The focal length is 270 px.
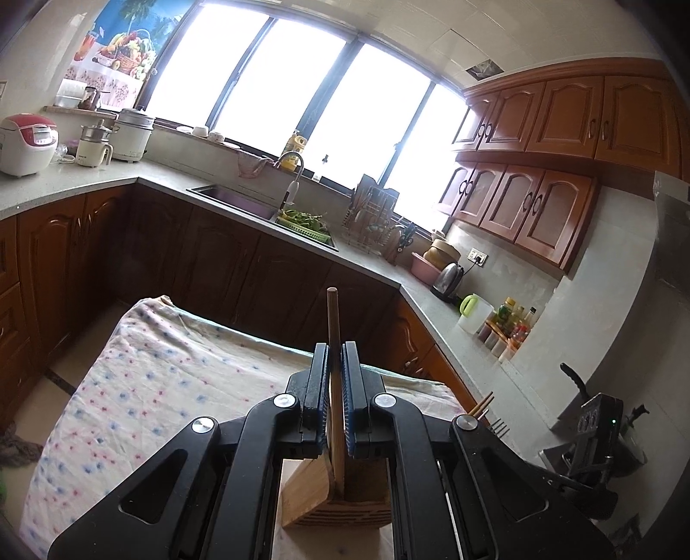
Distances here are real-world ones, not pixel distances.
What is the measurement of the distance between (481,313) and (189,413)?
1.180m

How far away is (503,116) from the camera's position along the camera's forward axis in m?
1.059

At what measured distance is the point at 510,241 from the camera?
40.09 inches

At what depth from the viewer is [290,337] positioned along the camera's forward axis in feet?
4.564

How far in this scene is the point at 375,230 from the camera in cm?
156.0

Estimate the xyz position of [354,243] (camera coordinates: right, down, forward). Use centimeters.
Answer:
(14.0, -24.2, 162.5)

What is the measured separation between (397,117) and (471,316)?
149.5 cm

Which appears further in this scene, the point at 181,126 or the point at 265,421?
the point at 181,126

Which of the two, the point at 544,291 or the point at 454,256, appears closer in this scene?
the point at 544,291

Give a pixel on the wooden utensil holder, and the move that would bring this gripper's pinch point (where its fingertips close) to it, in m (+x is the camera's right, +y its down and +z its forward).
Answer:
(337, 496), offset (0.005, 0.156, 0.051)

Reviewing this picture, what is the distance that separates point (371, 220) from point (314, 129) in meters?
0.790

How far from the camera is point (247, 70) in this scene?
1.400 m

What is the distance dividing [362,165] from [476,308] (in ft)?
4.126

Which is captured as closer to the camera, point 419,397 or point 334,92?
point 419,397

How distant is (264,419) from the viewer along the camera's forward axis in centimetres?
6.7

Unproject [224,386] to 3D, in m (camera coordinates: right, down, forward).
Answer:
(-0.169, 0.164, 0.375)

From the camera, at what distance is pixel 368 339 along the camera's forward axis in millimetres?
1400

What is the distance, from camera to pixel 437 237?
1841 mm
